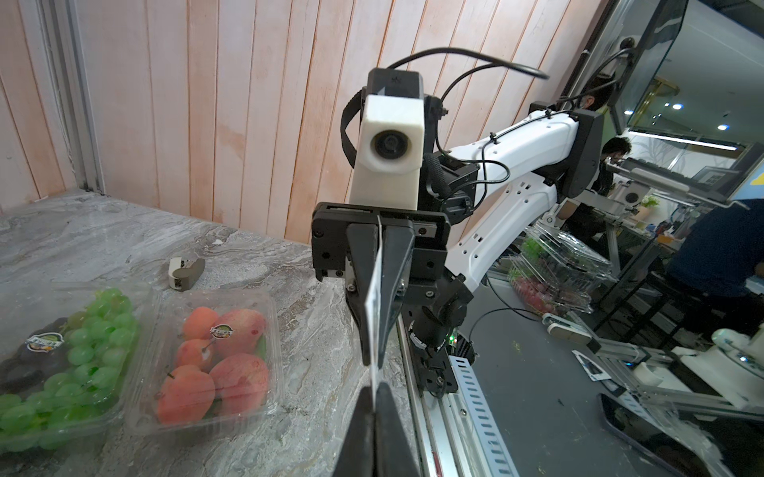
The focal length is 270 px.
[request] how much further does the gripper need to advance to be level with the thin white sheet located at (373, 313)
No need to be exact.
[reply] 3 centimeters
